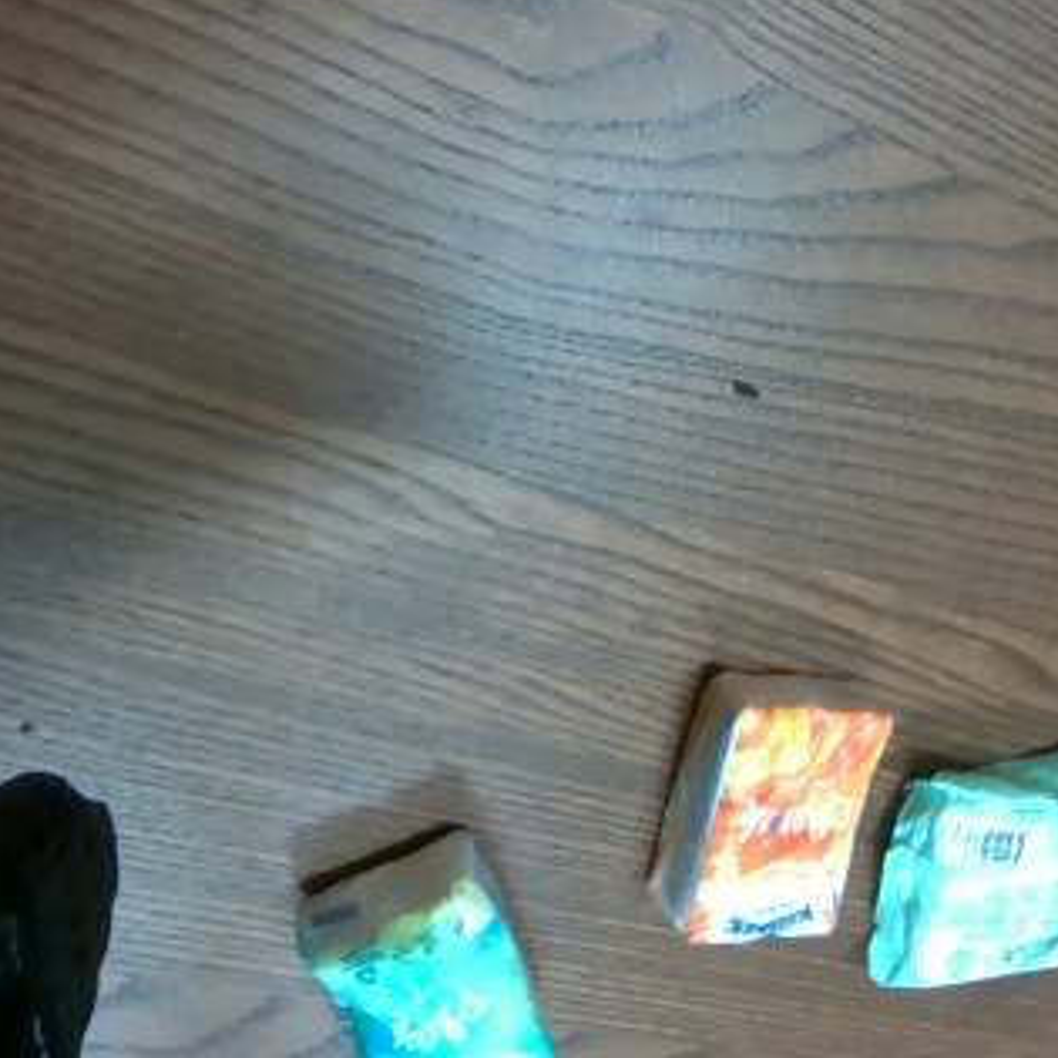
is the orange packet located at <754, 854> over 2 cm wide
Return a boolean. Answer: true
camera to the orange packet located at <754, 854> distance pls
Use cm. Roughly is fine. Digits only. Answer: 31
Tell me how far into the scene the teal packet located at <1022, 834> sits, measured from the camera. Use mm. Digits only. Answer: 340
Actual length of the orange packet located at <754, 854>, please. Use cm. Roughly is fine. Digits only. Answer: 8
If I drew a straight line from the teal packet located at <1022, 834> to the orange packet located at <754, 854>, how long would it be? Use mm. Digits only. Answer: 94
